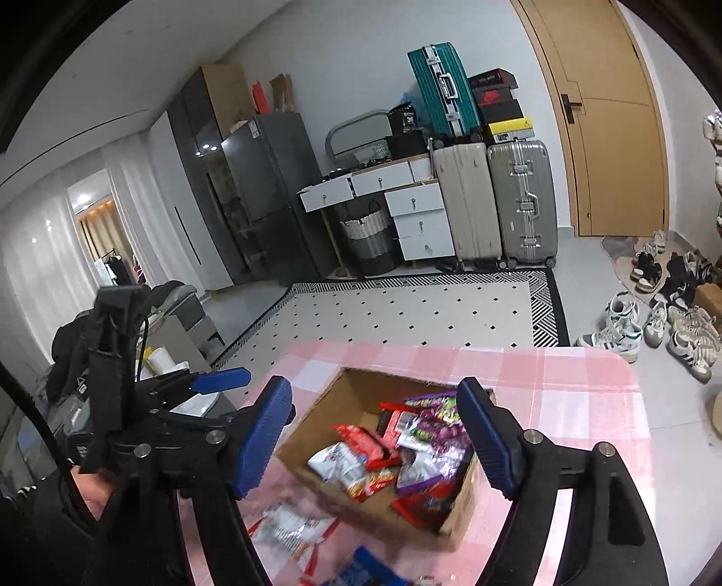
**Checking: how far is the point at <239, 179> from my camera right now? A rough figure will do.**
The point at <239, 179> sits about 1.9 meters away.

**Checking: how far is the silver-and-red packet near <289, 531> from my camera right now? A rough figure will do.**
The silver-and-red packet near <289, 531> sits about 0.2 meters away.

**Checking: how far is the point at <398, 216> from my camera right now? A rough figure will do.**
The point at <398, 216> sits about 1.7 meters away.

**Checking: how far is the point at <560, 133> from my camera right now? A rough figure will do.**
The point at <560, 133> sits about 1.3 meters away.

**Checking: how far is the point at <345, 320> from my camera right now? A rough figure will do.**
The point at <345, 320> sits about 1.6 meters away.

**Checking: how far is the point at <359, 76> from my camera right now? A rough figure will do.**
The point at <359, 76> sits about 1.5 meters away.

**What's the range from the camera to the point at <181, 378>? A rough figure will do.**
Roughly 0.2 meters.

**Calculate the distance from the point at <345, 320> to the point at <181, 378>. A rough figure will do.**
Estimated: 1.4 meters.

